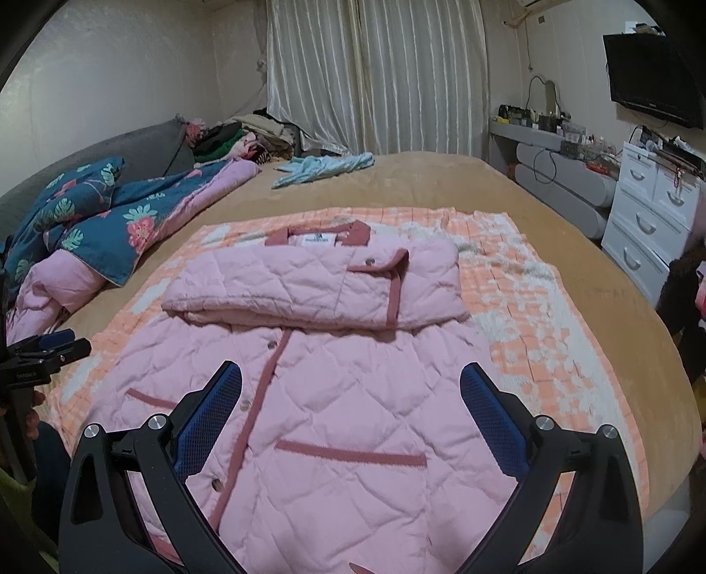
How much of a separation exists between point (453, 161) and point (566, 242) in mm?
974

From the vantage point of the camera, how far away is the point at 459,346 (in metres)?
0.31

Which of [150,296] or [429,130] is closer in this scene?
[150,296]

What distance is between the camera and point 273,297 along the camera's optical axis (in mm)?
366

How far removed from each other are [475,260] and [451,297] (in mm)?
179

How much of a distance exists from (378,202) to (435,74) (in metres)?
2.26

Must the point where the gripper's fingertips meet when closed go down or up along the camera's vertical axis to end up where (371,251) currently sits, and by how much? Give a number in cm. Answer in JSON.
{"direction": "up", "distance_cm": 9.6}

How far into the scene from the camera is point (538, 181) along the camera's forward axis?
150.8 centimetres

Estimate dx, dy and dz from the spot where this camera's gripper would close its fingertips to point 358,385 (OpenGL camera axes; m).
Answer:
(0.008, -0.068, -0.156)

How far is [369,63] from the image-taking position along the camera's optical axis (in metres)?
1.95

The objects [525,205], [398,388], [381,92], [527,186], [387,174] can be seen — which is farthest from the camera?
[381,92]

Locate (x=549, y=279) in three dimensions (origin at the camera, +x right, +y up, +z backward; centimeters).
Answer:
(38.0, 1.9, -41.8)

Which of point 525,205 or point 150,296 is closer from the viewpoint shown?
point 150,296

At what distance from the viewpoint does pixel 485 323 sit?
0.36m

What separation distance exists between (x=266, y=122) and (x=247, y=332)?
95.44 inches

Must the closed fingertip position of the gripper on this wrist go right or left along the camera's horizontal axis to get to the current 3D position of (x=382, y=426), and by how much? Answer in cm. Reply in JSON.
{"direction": "right", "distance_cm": 3.0}

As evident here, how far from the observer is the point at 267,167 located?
165.0cm

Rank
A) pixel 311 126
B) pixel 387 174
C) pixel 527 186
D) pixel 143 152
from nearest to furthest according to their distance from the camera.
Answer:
pixel 387 174 → pixel 143 152 → pixel 527 186 → pixel 311 126

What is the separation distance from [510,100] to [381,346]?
3.13 meters

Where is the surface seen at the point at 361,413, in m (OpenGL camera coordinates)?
(0.011, -0.125, -0.254)

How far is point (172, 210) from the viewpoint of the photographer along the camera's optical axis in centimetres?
83.4

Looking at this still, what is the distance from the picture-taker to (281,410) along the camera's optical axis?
26.2 cm

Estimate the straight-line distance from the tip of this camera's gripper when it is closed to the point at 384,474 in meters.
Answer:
0.14

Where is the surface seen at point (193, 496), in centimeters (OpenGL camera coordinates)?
(-15.6, -20.4, -17.5)

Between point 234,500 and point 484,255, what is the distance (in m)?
0.56

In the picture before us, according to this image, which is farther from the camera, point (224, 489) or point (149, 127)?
point (149, 127)

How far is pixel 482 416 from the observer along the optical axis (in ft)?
0.28
